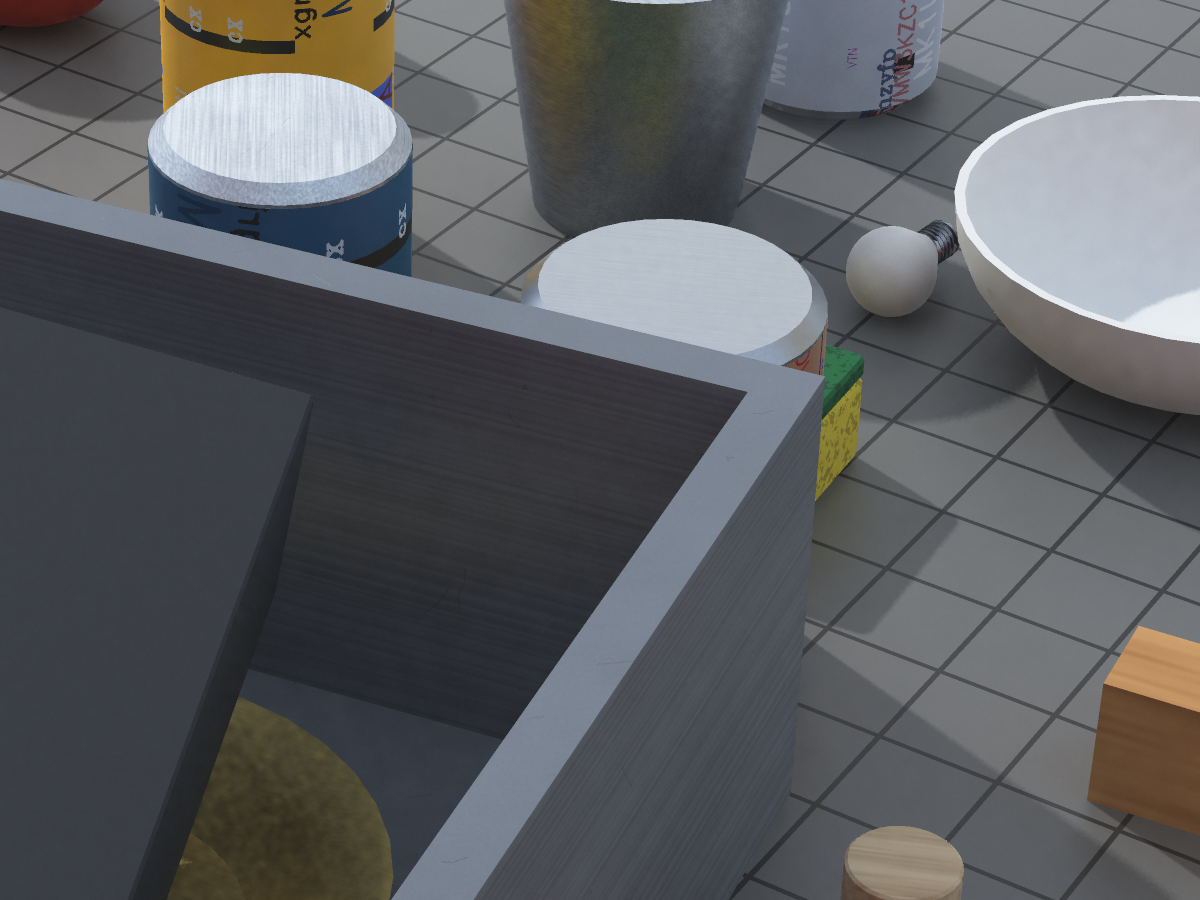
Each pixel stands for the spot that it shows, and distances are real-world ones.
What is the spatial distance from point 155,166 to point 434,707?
0.15m

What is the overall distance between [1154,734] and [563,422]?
16.3 centimetres

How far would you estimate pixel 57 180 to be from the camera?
1119 mm

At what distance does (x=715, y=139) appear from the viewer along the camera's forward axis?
1.08 m

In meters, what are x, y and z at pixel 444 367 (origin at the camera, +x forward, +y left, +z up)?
(0.835, 0.036, 0.019)

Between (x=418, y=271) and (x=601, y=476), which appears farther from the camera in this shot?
(x=418, y=271)

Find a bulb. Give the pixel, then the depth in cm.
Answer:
(898, 266), 105.1 cm

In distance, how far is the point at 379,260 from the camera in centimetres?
89.5

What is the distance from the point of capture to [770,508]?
79.4 cm

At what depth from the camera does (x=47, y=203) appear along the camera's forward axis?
0.86 m

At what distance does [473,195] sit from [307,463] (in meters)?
0.27

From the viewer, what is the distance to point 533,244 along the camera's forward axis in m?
1.10

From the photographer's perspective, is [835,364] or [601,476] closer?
[601,476]

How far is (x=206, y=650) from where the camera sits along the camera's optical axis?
74.7 cm

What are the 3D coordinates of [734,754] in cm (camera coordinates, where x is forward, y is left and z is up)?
(81.6, -3.1, -6.9)

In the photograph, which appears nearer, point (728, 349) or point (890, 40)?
point (728, 349)

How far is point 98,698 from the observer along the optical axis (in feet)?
2.41

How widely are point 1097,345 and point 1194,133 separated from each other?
13.6 centimetres
